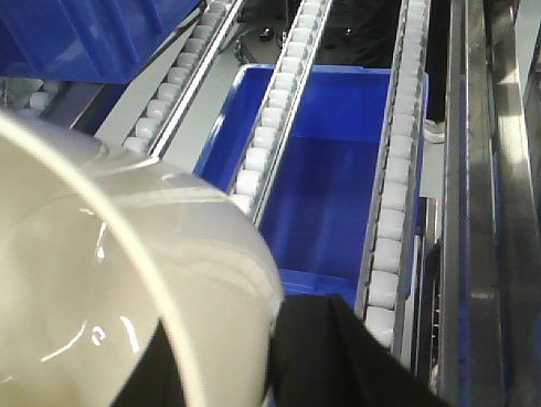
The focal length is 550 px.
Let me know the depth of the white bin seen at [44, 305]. about 17.0 cm
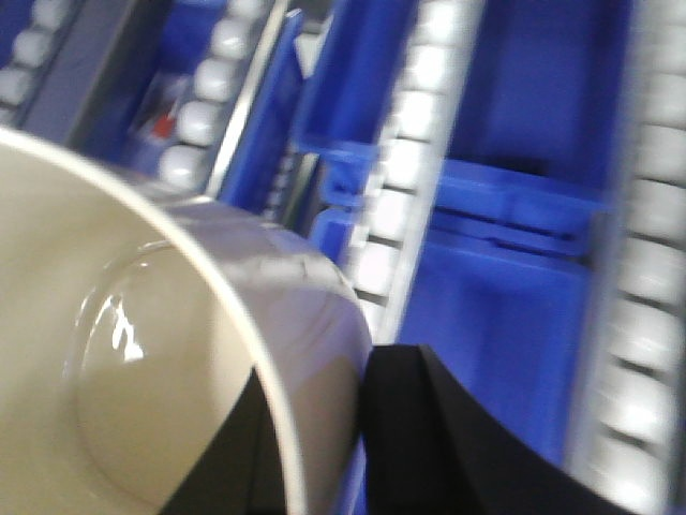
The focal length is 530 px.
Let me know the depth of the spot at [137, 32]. about 38.7 cm
